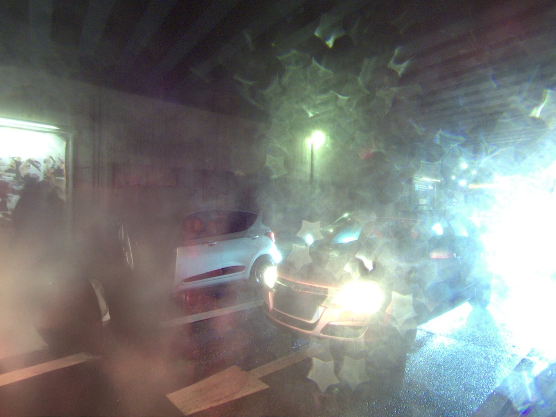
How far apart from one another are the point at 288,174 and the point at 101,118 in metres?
7.96

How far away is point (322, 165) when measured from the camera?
1720 cm

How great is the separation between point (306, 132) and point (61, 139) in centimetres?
1026

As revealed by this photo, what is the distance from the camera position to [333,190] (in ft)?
58.7

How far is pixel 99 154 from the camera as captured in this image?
1017 cm

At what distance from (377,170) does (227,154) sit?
432 inches

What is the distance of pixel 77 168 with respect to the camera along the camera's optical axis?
973cm

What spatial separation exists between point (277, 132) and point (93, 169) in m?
7.63

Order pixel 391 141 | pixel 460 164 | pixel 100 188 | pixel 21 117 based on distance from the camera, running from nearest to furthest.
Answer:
pixel 21 117 < pixel 100 188 < pixel 391 141 < pixel 460 164

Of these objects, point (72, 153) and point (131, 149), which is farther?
point (131, 149)

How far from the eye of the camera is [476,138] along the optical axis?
19.9 metres

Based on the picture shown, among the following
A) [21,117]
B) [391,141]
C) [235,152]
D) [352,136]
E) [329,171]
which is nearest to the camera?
[21,117]

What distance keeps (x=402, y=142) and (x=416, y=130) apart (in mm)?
3860

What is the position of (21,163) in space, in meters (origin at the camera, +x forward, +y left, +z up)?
(8.75, 6.63, 1.11)

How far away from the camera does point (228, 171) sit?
13.3m

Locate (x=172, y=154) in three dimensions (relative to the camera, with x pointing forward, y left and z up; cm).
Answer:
(1172, 361, 178)

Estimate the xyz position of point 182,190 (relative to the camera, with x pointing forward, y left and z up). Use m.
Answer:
(12.04, 3.34, 0.61)

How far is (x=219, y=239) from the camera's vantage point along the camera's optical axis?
5.74m

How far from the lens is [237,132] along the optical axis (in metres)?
13.6

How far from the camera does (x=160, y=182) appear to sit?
1148cm

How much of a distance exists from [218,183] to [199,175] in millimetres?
850

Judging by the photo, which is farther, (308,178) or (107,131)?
(308,178)
